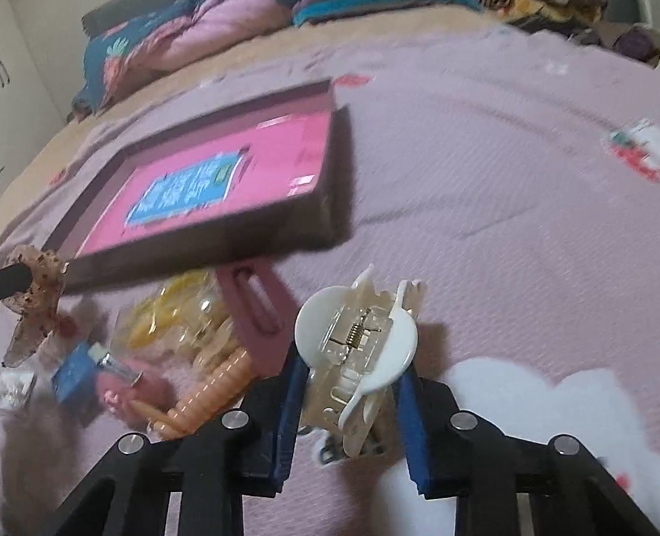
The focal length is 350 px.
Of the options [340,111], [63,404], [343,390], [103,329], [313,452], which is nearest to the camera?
[343,390]

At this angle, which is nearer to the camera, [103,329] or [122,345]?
[122,345]

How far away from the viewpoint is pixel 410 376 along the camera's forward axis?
0.09m

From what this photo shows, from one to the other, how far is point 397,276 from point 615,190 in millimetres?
174

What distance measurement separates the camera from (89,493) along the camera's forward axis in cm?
4.6

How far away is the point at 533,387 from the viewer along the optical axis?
126mm

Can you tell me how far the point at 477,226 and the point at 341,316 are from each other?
0.12m

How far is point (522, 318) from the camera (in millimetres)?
147

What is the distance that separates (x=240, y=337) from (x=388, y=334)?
0.276 ft

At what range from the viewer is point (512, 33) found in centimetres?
47.5

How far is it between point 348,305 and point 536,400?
93 mm

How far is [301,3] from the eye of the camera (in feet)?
3.14

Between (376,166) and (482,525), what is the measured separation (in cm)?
24.5

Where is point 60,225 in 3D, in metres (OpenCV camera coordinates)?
(-0.297, -0.046, 0.297)

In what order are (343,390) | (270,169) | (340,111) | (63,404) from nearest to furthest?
1. (343,390)
2. (63,404)
3. (270,169)
4. (340,111)

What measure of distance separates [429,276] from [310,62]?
50.9cm

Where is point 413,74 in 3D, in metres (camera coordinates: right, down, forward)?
(0.101, -0.242, 0.379)

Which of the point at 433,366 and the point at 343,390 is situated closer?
the point at 343,390

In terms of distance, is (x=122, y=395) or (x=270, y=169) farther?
(x=270, y=169)

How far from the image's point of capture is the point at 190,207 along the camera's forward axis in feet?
0.96

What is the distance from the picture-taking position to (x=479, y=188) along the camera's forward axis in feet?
0.69

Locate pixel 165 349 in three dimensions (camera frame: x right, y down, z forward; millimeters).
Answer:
(-98, 48, 187)

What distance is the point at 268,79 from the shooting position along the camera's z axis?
1.678 ft
